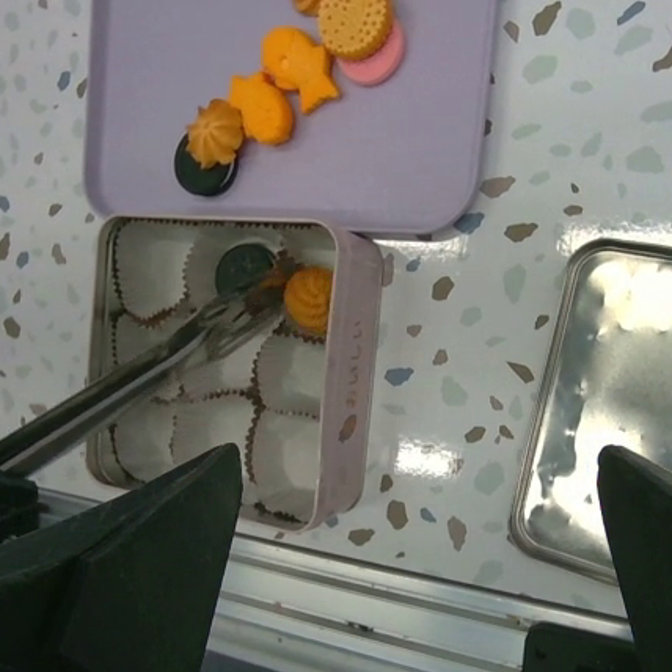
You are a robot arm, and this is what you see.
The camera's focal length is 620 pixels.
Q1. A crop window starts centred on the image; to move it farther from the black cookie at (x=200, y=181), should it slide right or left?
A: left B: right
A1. B

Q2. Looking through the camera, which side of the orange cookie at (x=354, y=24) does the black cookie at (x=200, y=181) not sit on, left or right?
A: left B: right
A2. B

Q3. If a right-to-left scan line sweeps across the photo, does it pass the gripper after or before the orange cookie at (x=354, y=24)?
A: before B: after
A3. A

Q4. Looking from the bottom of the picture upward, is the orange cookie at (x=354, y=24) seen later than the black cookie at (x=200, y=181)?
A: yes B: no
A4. A

